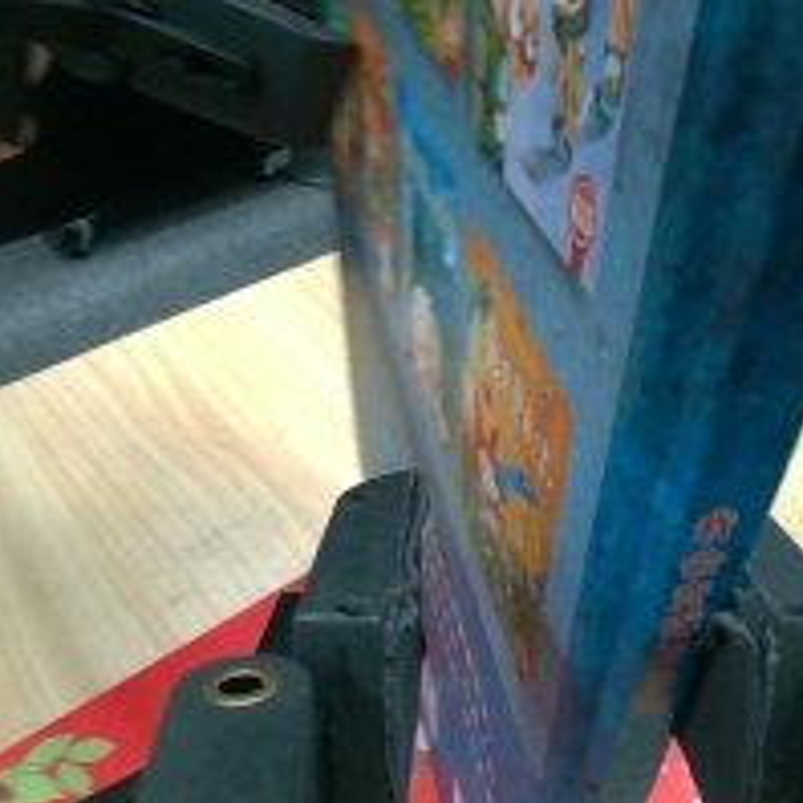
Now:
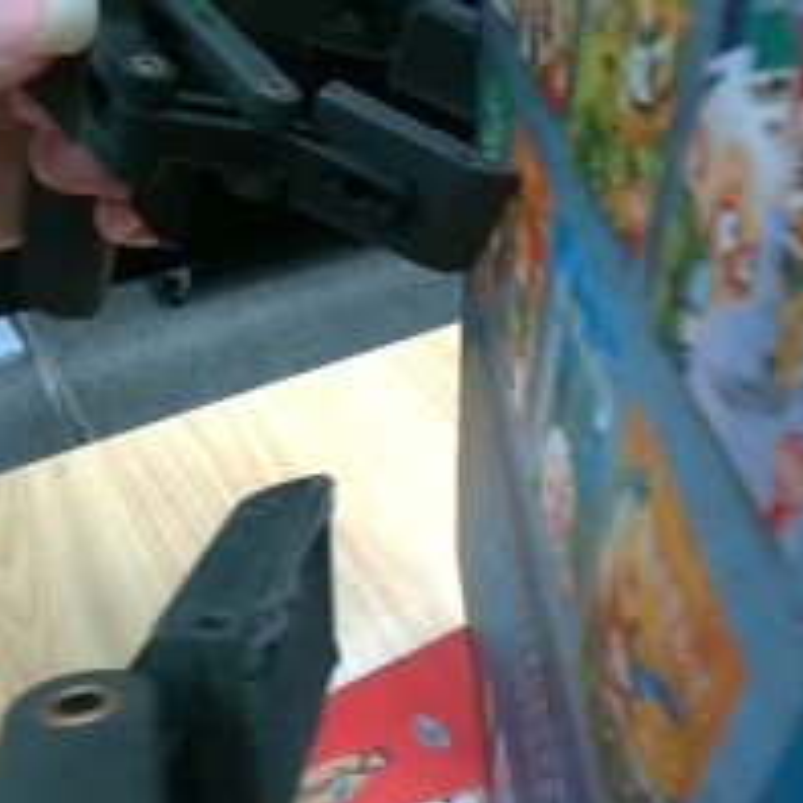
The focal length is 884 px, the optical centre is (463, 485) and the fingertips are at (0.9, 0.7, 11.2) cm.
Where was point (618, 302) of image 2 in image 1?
[448, 133]
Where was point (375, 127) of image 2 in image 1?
[210, 2]
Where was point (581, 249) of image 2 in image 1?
[417, 98]
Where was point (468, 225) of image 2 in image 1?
[311, 95]
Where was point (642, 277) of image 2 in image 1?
[463, 98]
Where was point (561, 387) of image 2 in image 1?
[417, 243]
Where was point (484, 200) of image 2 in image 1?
[325, 70]
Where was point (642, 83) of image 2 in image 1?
out of view
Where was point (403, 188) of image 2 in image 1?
[245, 62]
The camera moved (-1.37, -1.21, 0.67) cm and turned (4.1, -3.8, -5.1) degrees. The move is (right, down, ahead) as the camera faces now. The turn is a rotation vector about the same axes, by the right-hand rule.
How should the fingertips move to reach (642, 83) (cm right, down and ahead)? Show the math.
Match in image 1: out of view, so can't triangulate
Depth ≈ 10.2 cm
Right of the camera = (x − centre x) × depth ÷ focal length = (642 − 463) × 10.2 ÷ 884 = 2.1 cm
Down from the camera = (y − centre y) × depth ÷ focal length = (83 − 485) × 10.2 ÷ 884 = -4.6 cm
From the fingertips = (right, down, depth) − fingertips = (2.1, -4.6, 10.2) − (0.9, 0.7, 11.2) = (1.2, -5.3, -1.0) cm
Is that point where the fingertips would close? no
